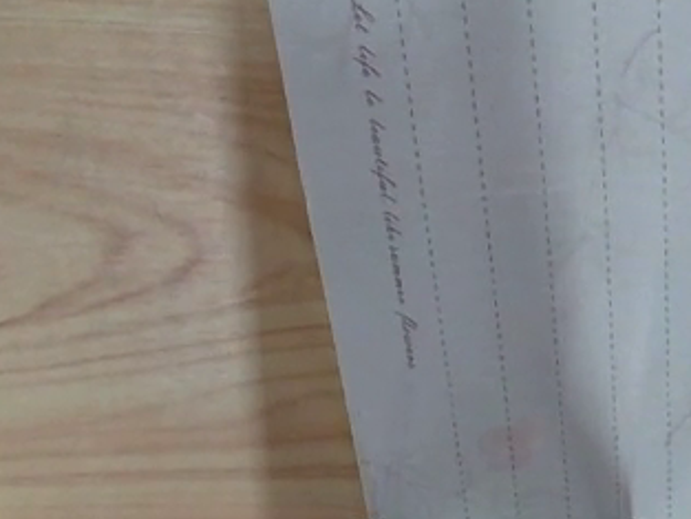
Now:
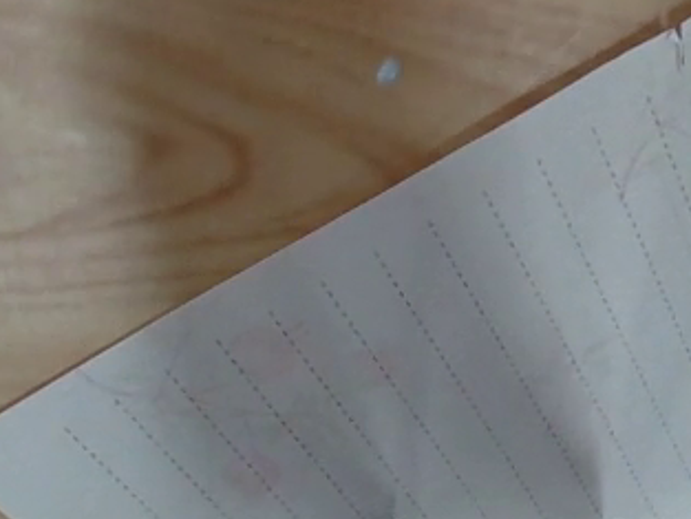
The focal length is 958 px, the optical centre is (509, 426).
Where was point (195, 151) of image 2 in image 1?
[153, 238]
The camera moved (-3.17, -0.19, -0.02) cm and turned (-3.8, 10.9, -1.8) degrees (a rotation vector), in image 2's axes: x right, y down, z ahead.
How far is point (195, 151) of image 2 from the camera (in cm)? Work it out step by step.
In image 1: (153, 238)
Lens distortion: small
Corrected for the turn = (153, 238) rotated by (3.8, -10.9, 1.8) degrees = (-73, 134)
Parallax in x = -73 - 195 = -268 px
Pixels from centre = -73 - 509 = -582 px
Depth = (focal length * move right - pixels from centre * move ahead) / parallax = (958 * (-3.17) - (-582) * (-0.02)) / (-268) = (-3036.86 - 11.64) / (-268) = -3048.5 / (-268) = 11.4 cm
